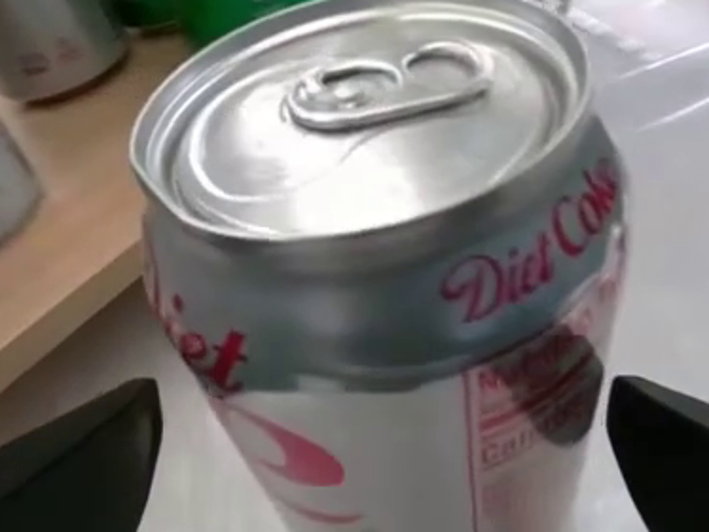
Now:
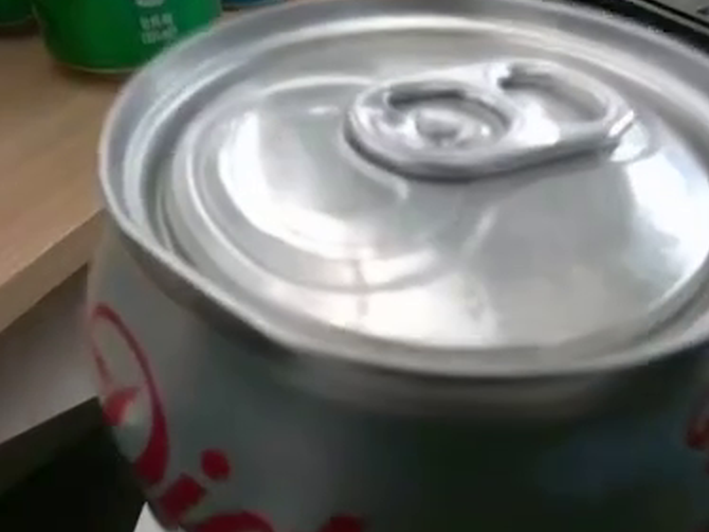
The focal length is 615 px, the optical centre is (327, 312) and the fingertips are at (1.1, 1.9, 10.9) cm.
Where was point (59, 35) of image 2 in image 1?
[192, 31]
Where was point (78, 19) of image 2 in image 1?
[204, 19]
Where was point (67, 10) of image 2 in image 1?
[196, 12]
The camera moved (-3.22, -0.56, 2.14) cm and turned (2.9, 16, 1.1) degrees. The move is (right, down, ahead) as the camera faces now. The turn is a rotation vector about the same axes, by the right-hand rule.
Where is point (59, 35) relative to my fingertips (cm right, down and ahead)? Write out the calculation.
In image 1: (192, 31)
Lens distortion: small
With the camera's turn undone = (192, 31) rotated by (-2.9, -16, -1.1) degrees = (-5, 44)
Parallax in x = -5 − 59 = -64 px
Pixels from centre = -5 − 327 = -332 px
Depth = (focal length × move right − pixels from centre × move ahead) ÷ parallax = (615 × (-3.22) − (-332) × 2.14) ÷ (-64) = (-1980.3 − (-710.48)) ÷ (-64) = -1269.82 ÷ (-64) = 19.8 cm
Right of the camera = (x − centre x) × depth ÷ focal length = (59 − 327) × 19.8 ÷ 615 = -8.6 cm
Down from the camera = (y − centre y) × depth ÷ focal length = (35 − 312) × 19.8 ÷ 615 = -8.9 cm
From the fingertips = (right, down, depth) − fingertips = (-8.6, -8.9, 19.8) − (1.1, 1.9, 10.9) = (-9.7, -10.8, 8.9) cm
If I closed now, would that point be between the fingertips? no
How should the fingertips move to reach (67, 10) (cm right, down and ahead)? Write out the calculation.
In image 1: (196, 12)
Lens distortion: small
With the camera's turn undone = (196, 12) rotated by (-2.9, -16, -1.1) degrees = (-1, 25)
Parallax in x = -1 − 67 = -68 px
Pixels from centre = -1 − 327 = -328 px
Depth = (focal length × move right − pixels from centre × move ahead) ÷ parallax = (615 × (-3.22) − (-328) × 2.14) ÷ (-68) = (-1980.3 − (-701.92)) ÷ (-68) = -1278.38 ÷ (-68) = 18.8 cm
Right of the camera ≈ -8.1 cm
Down from the camera ≈ -9.4 cm
From the fingertips = (right, down, depth) − fingertips = (-8.1, -9.4, 18.8) − (1.1, 1.9, 10.9) = (-9.2, -11.3, 7.9) cm
If I closed now, would that point be between the fingertips? no
